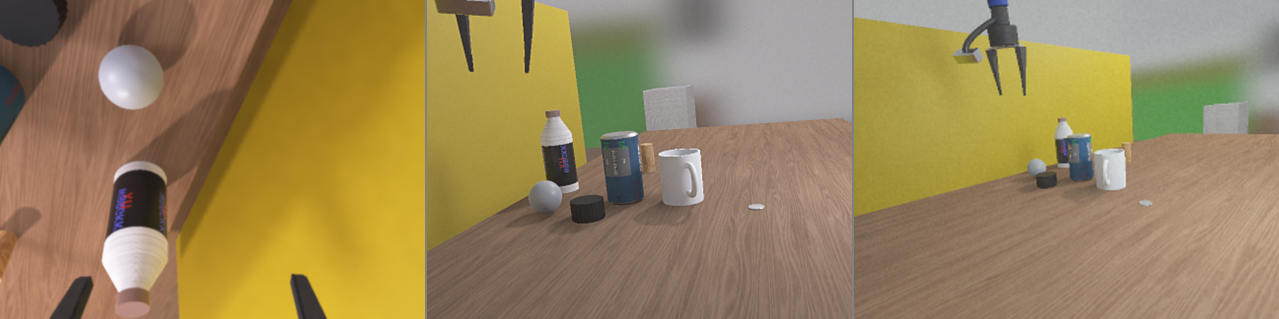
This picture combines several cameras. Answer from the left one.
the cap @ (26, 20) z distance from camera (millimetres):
263
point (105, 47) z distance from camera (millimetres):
315
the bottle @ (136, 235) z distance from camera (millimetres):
324
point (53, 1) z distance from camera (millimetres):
258
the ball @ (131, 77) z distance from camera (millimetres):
280
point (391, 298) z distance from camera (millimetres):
441
